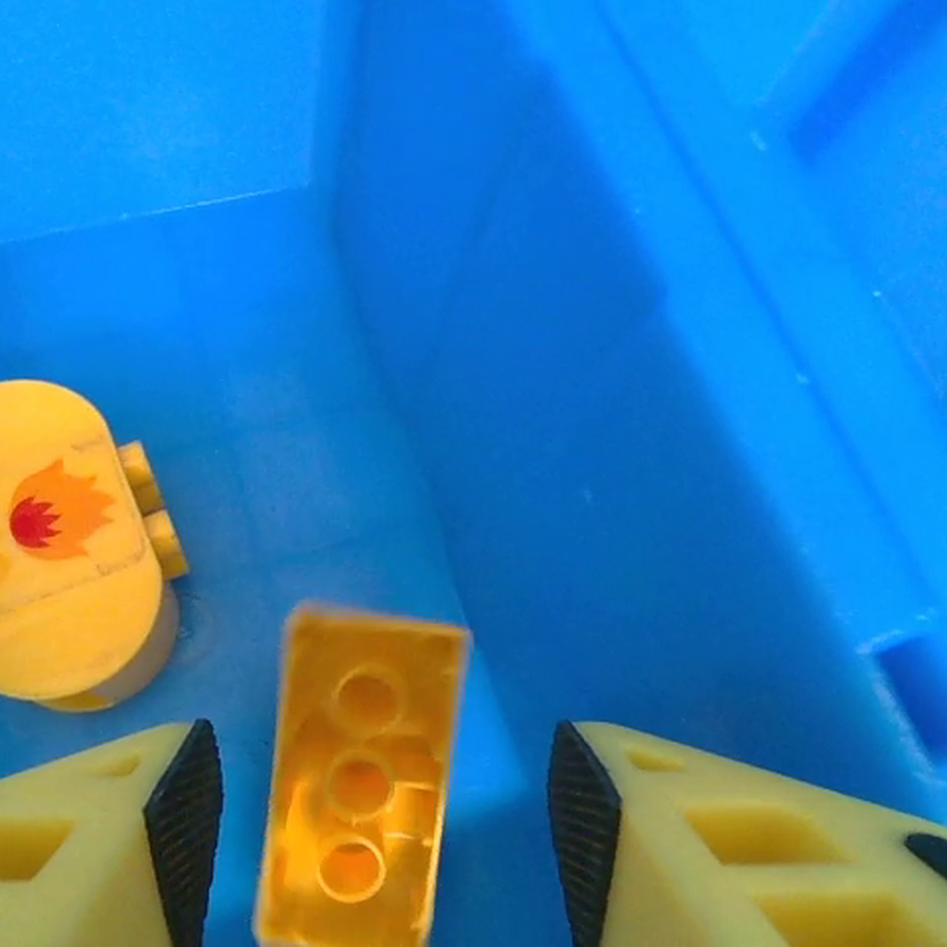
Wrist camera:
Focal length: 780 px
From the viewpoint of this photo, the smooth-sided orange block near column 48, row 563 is 14.0 centimetres away.
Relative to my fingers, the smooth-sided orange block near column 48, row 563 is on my left.
